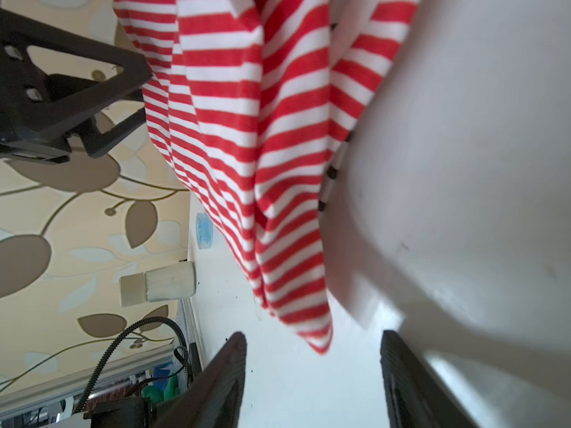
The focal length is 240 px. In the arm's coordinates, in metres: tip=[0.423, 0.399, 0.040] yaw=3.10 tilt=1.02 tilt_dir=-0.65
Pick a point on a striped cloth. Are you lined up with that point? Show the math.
Striped cloth: pixel (253, 110)
Where the gripper would land, going straight down: (359, 324)
Offset right in the picture: about 0.000 m
Offset up in the picture: about 0.082 m
Picture right, in the arm's axes = (cos(yaw), sin(yaw)) = (cos(3.10), sin(3.10)) = (-0.999, 0.042)
Picture up, in the arm's axes = (-sin(yaw), cos(yaw)) = (-0.042, -0.999)
Move = offset right * picture right + offset up * picture up = 0.000 * (-0.999, 0.042) + 0.082 * (-0.042, -0.999) = (-0.003, -0.082) m
New position = tip + move = (0.423, 0.399) + (-0.003, -0.082) = (0.420, 0.317) m
Length of the move = sqrt((-0.003)^2 + (-0.082)^2) = 0.082 m
Lined up (within 0.02 m)? 0.082 >= 0.02, so no
